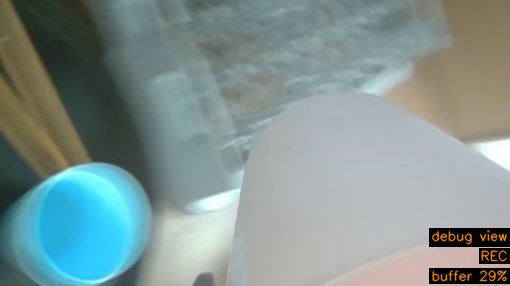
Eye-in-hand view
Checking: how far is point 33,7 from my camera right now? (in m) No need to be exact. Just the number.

0.35

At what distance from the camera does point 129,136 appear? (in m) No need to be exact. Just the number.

0.40

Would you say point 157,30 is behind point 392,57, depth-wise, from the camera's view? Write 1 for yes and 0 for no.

0

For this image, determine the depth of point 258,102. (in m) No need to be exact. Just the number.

0.51

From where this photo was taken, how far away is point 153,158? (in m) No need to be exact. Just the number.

0.41

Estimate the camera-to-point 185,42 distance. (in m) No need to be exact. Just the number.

0.35

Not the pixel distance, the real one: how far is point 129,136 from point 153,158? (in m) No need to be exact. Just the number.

0.03

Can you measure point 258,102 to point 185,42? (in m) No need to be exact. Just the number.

0.18

